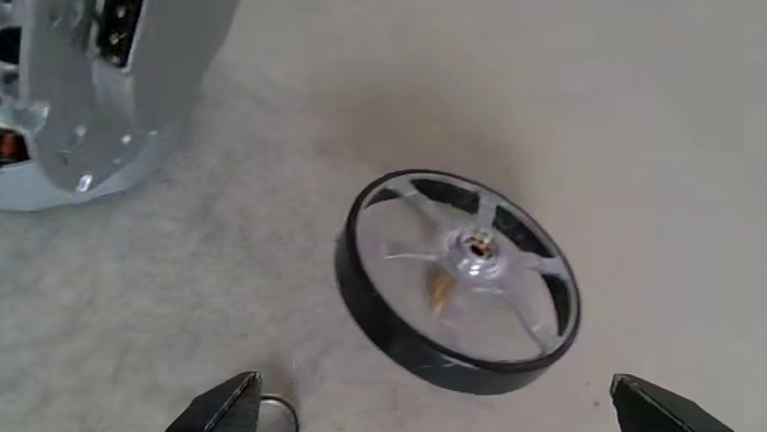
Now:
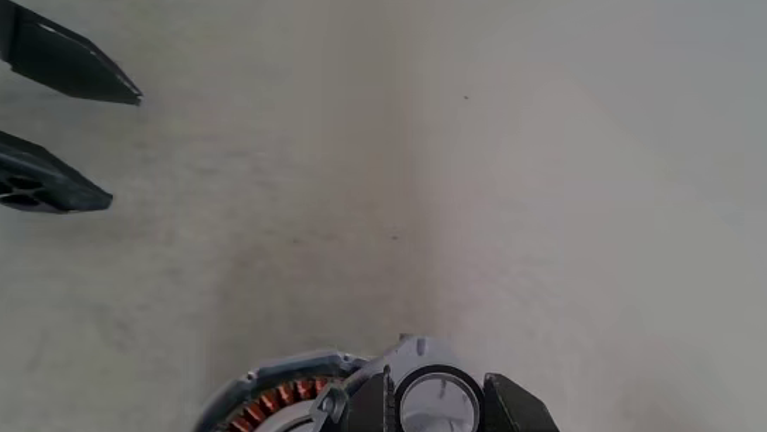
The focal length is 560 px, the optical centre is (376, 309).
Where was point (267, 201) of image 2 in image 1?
out of view
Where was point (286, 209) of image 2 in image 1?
out of view
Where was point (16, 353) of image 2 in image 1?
out of view
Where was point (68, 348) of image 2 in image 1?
out of view
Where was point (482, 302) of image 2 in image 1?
out of view
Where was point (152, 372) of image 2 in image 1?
out of view
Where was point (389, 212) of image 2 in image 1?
out of view
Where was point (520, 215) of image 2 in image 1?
out of view
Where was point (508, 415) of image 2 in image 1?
on the gripper
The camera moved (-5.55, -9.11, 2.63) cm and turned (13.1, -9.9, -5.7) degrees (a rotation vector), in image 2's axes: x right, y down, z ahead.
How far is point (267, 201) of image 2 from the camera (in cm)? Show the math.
In image 1: out of view, so can't triangulate
Depth by eye ≈ 24.5 cm
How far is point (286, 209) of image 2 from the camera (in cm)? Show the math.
In image 1: out of view, so can't triangulate
Depth by eye ≈ 24.5 cm
